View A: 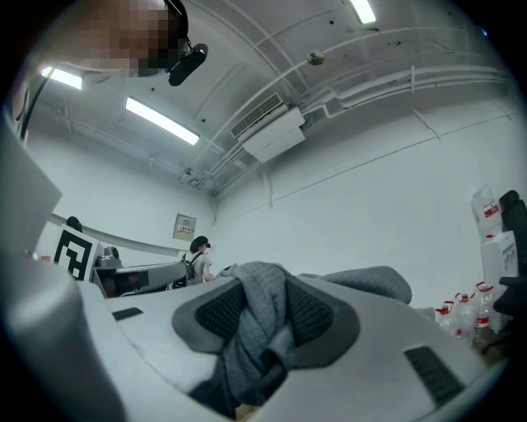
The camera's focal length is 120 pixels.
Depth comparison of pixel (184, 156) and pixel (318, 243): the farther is pixel (184, 156).
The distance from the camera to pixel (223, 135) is 2.15 m.
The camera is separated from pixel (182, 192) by 2.73 m.
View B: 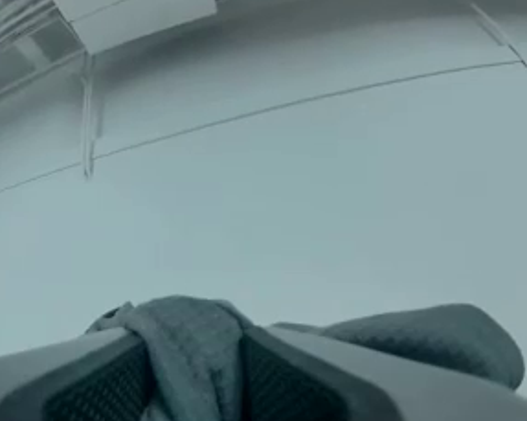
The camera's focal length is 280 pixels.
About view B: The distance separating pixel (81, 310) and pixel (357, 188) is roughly 1.26 m.
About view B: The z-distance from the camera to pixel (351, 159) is 1.20 m.
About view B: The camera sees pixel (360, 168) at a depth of 1.18 m.
